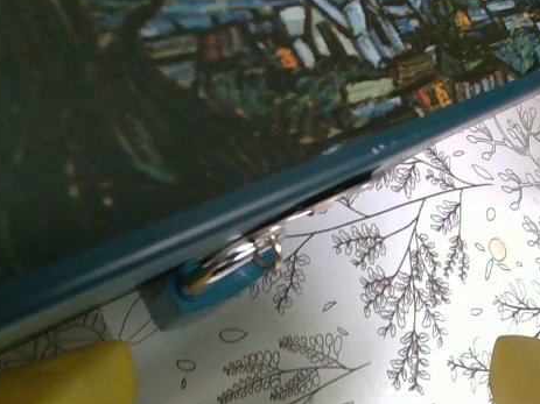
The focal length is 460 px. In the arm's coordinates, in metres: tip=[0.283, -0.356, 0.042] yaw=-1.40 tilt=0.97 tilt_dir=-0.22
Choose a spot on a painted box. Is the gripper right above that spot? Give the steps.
Painted box: at (276, 52)
Going straight down, the gripper lands at: (264, 364)
Offset right in the picture ≈ -0.029 m (measured in the arm's xy plane; from this camera angle, the point appears right of the landing spot)
Offset up in the picture ≈ 0.032 m
Picture right, in the arm's axes = (cos(yaw), sin(yaw)) = (cos(-1.40), sin(-1.40)) = (0.170, -0.985)
Picture up, in the arm's axes = (-sin(yaw), cos(yaw)) = (0.985, 0.170)
Move = offset right × picture right + offset up × picture up = -0.029 × (0.170, -0.985) + 0.032 × (0.985, 0.170) = (0.027, 0.034) m
Goal = tip + move = (0.283, -0.356) + (0.027, 0.034) = (0.310, -0.322) m
Distance to move = √(0.027² + 0.034²) = 0.043 m
Lined up (within 0.02 m)? 0.043 ≥ 0.02, so no
